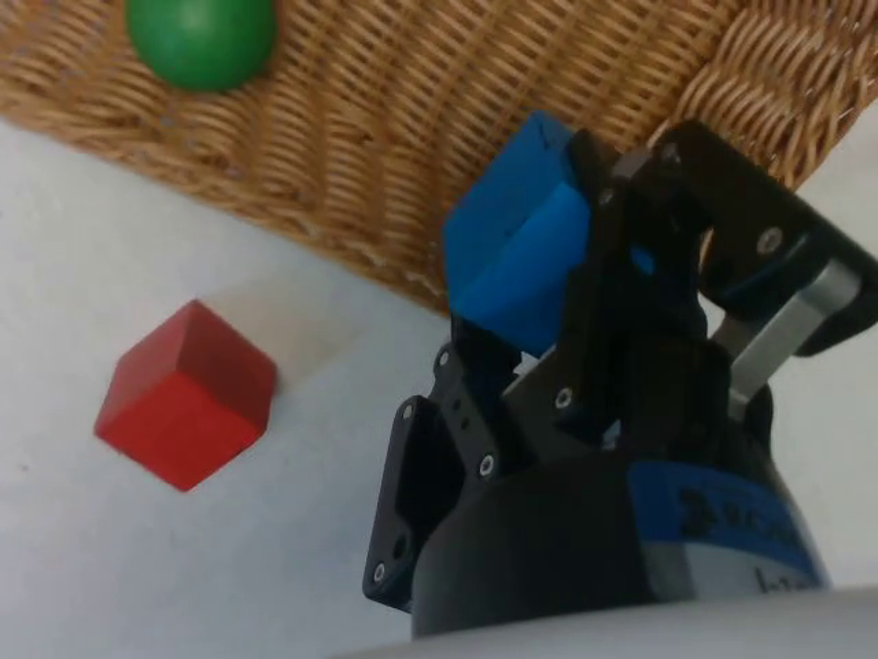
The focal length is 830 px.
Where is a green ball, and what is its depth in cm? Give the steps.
Pixel: (199, 44)
Edges: (135, 45), (272, 45)
Apparent span = 272 - 135 = 137 px
Real span ≈ 4.1 cm
Distance from the camera = focal length * real span / apparent span = 830 * 4.1 / 137 = 24.8 cm
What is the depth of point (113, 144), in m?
0.258
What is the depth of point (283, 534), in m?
0.450
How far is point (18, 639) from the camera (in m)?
0.482
